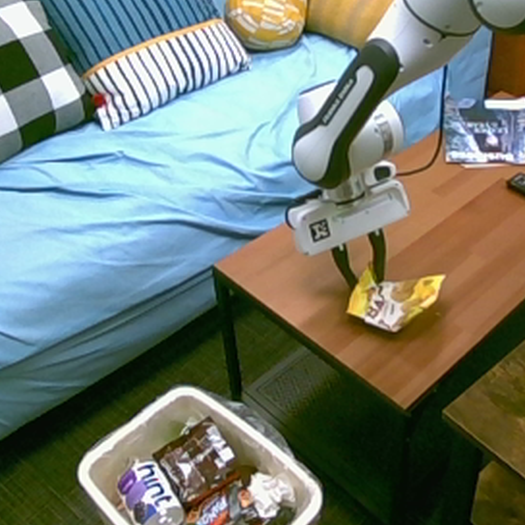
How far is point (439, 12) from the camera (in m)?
0.917
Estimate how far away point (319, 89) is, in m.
1.158
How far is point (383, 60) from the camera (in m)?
0.954
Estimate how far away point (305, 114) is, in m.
1.167
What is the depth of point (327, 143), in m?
1.040
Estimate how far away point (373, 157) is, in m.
1.100
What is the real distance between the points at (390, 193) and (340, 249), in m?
0.123
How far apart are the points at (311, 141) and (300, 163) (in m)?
0.041
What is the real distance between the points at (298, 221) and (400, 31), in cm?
37.8
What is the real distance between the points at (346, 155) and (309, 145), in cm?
5.5
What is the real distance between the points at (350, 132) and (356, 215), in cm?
25.1
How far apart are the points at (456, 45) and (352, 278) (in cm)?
46.7
